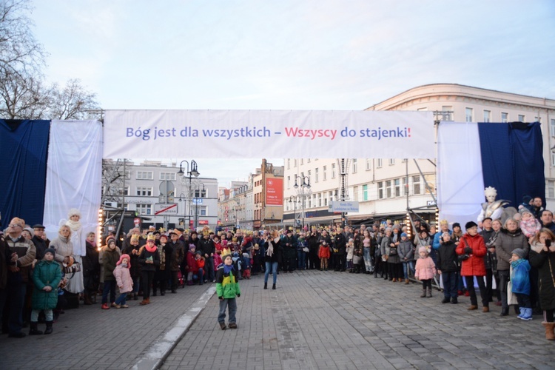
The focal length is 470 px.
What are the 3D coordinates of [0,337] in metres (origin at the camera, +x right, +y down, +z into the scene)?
(-4.83, 2.66, 8.24)

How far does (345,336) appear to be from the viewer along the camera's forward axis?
8039mm

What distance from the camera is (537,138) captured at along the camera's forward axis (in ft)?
44.2

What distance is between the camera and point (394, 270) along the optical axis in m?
17.3

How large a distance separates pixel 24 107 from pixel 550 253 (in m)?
26.9

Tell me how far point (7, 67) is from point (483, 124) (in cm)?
2140

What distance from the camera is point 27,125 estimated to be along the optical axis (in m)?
12.8

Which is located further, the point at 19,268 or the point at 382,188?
the point at 382,188

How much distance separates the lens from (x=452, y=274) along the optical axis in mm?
11602

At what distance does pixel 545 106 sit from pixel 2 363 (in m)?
55.8

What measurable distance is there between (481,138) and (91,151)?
10986 millimetres

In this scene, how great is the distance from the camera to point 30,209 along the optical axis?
41.0 feet

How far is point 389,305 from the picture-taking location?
37.7 ft

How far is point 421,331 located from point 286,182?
68.6 metres

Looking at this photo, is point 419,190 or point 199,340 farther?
point 419,190

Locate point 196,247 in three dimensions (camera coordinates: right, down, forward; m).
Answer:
(-3.21, 2.47, 18.72)

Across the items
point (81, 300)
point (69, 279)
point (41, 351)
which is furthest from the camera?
point (81, 300)

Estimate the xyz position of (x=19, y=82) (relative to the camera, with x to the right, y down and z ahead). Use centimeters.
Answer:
(-1278, -508, 2344)

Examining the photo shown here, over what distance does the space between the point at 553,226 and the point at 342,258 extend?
1435 cm

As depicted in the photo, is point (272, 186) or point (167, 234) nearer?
point (167, 234)

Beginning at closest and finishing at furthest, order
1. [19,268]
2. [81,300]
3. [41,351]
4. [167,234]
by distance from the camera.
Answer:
[41,351] → [19,268] → [81,300] → [167,234]

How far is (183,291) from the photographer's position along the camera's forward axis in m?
15.7

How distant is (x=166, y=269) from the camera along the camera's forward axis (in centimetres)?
1503
